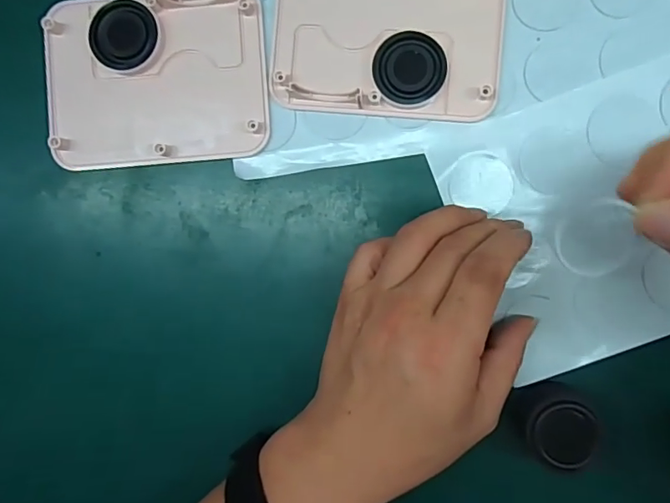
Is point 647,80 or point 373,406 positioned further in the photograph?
point 647,80

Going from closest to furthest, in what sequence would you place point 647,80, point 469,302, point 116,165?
1. point 469,302
2. point 647,80
3. point 116,165

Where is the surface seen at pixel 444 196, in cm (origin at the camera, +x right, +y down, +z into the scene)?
(6.0, -3.0, 28.0)

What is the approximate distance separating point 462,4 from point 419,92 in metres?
0.06

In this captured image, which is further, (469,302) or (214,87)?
(214,87)

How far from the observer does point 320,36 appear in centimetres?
28.3

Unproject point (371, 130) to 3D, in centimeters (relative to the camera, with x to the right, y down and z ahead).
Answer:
(2.1, -6.8, 28.5)

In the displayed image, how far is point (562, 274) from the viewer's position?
10.85 inches

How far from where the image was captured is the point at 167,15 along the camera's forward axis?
0.947 feet

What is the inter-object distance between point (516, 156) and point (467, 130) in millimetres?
31

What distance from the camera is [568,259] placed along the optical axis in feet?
0.90

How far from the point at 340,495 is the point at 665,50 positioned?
0.28 m

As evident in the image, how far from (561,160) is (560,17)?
0.259 ft

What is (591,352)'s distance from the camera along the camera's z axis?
274 mm

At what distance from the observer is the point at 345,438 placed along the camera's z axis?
0.24m

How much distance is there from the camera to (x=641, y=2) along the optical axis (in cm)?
26.5

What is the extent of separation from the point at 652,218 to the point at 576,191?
8.3 centimetres

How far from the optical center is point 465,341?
219 millimetres

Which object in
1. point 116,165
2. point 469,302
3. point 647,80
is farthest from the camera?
point 116,165

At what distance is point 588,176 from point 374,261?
12.6cm

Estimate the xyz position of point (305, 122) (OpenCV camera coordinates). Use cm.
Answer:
(-1.7, -7.3, 28.8)

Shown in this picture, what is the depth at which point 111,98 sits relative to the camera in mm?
299
